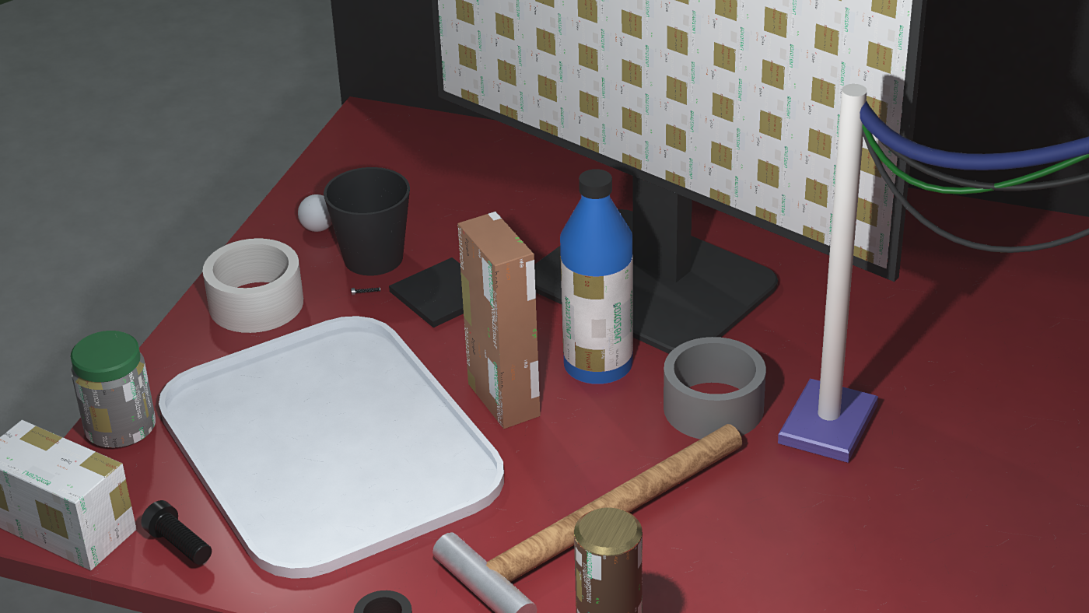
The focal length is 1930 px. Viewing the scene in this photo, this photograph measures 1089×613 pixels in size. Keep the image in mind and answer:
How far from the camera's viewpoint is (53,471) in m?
1.650

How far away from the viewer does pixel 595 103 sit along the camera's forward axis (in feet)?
6.216

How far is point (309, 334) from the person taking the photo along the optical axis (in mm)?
1913

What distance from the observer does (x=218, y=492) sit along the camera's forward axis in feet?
5.656

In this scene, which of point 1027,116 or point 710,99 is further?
point 1027,116

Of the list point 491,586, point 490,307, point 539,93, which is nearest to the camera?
point 491,586

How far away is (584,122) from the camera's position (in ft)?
6.292

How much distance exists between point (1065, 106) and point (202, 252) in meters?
1.750

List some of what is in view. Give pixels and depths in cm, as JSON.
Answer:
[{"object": "jar", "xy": [112, 389], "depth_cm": 174.7}, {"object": "bottle", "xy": [597, 285], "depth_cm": 178.0}]

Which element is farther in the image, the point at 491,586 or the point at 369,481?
the point at 369,481

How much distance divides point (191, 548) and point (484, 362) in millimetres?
323

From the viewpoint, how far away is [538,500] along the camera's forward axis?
172.1 cm

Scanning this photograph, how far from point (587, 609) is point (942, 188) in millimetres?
452

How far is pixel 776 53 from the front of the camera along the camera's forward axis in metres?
1.714

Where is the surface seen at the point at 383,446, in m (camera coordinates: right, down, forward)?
(-0.149, 0.129, 1.782)

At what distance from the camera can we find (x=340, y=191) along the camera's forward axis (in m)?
2.006

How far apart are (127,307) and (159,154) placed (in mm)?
476

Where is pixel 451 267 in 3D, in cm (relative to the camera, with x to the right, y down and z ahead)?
(-9.6, -4.1, 199.8)
